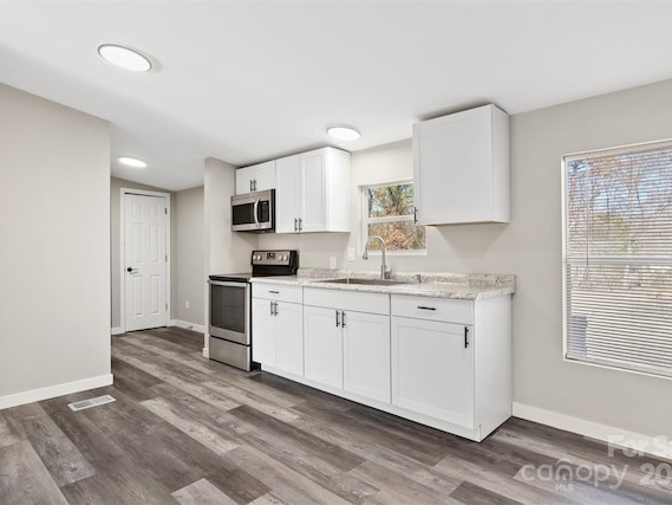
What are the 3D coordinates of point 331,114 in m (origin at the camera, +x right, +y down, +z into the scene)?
(-0.03, -1.11, 3.10)

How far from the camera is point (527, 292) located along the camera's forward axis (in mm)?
2665

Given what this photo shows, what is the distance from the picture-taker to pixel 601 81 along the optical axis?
2209 mm

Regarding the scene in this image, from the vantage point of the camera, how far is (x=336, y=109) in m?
3.01

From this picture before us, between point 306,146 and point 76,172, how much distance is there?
210cm

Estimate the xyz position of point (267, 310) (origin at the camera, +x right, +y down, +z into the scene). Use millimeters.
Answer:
(-651, 556, 3738)

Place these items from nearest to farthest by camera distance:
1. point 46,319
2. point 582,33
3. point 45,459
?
point 582,33 → point 45,459 → point 46,319

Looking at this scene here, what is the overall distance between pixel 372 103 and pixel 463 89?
661 mm

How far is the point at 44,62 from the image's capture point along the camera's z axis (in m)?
2.85

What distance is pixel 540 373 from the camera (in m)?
2.60

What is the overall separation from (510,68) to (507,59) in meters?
0.08

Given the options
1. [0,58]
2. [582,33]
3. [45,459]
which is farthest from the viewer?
[0,58]

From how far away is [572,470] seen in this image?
2.04 metres

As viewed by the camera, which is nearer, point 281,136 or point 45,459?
point 45,459

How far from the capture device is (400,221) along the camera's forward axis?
349 cm

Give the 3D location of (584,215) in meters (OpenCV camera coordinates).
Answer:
(1.62, -0.24, 2.45)

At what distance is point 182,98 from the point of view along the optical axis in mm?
3169

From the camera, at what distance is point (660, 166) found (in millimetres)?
2164

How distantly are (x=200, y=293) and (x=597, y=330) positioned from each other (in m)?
5.05

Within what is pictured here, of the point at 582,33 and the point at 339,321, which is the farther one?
the point at 339,321

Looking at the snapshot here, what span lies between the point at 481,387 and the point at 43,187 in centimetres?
382

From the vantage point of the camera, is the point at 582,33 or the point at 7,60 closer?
the point at 582,33

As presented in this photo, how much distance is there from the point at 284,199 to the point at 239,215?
78cm
